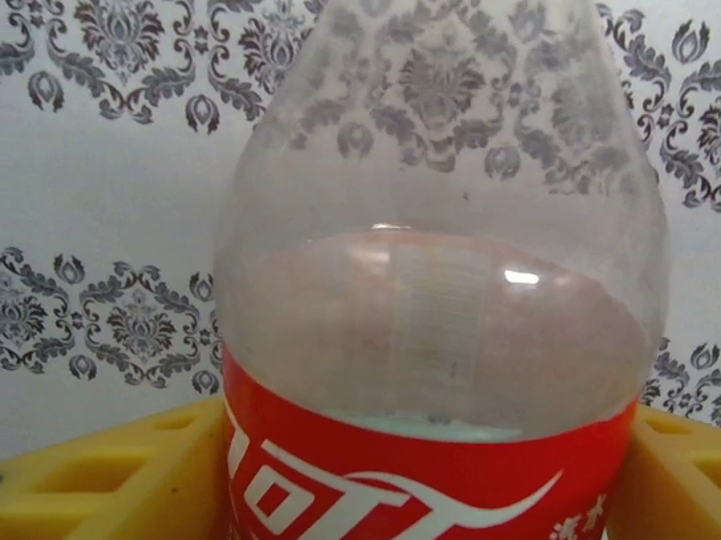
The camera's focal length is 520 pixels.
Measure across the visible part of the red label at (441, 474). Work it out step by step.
Physical size ≈ 5.3 cm
Edges: (229, 449), (607, 494)
Size in pixels = √((607 − 229)² + (494 − 449)²) = 381 px
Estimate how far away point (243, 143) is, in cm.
21.0
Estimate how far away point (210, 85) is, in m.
0.200
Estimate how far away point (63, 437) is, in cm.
27.4
